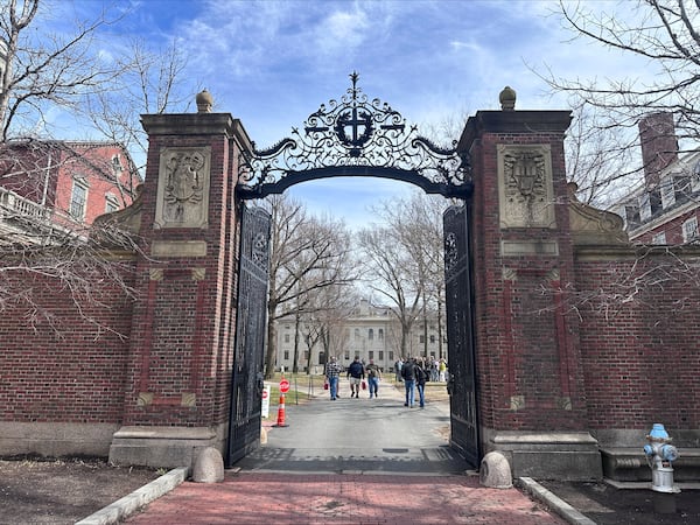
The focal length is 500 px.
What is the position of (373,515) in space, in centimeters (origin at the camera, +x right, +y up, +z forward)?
(28, -293, 583)

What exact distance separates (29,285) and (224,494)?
495cm

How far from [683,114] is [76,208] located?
27243 mm

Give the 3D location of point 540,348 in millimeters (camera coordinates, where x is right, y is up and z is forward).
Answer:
(2996, -1347, 7902)

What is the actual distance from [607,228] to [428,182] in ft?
10.2

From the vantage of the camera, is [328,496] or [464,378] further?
[464,378]

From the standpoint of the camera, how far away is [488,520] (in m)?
5.68

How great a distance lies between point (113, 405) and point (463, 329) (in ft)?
20.0

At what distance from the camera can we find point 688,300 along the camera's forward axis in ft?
26.7

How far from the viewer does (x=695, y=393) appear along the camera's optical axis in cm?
788

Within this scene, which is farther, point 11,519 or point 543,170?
point 543,170

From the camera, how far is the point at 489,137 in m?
8.60

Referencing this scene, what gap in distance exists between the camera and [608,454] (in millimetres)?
7336

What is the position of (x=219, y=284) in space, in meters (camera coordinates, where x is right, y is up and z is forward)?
(-2.15, -0.36, 8.33)

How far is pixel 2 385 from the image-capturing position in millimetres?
8266

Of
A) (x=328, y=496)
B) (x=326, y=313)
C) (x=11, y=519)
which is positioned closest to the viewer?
(x=11, y=519)

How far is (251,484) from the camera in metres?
7.21

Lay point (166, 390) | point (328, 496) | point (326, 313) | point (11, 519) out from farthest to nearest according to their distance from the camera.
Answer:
point (326, 313) > point (166, 390) > point (328, 496) > point (11, 519)

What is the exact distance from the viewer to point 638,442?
7762 mm

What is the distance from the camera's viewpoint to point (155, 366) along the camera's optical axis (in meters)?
8.00

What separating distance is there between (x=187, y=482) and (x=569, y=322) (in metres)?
6.29

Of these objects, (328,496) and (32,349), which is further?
(32,349)

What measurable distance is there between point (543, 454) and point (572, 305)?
2304 mm
